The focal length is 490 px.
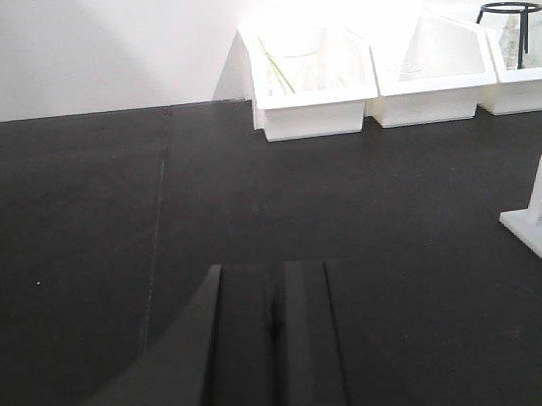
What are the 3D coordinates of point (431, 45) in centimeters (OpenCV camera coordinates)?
(25.6, -25.2, 77.1)

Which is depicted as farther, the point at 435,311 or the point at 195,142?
the point at 195,142

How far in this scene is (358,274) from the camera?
0.404 m

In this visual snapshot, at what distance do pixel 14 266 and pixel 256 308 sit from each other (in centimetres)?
41.6

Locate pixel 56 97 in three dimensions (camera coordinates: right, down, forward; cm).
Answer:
(-35.0, -17.3, 79.6)

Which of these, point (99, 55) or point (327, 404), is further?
point (99, 55)

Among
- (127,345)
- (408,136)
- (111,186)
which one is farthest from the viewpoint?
(408,136)

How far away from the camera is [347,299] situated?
0.098 meters

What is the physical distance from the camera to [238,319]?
94mm

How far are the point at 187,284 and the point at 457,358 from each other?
0.209 meters

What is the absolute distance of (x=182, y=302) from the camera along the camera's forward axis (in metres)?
0.389

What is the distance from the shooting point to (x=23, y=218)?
518 mm

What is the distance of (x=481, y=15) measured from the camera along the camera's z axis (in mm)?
728

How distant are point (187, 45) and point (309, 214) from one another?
1.430 ft

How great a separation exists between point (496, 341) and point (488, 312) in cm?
2.8

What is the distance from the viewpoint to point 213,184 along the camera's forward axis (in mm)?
559

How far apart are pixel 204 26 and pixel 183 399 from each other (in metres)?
0.777

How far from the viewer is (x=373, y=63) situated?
63.0 centimetres

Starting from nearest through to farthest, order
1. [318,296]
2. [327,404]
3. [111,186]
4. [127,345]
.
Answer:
[327,404], [318,296], [127,345], [111,186]

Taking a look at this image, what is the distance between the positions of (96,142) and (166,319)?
406 mm

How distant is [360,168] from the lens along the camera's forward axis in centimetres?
57.0

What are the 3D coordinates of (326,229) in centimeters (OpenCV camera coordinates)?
(5.3, 2.5, 46.5)

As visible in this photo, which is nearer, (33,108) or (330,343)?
(330,343)
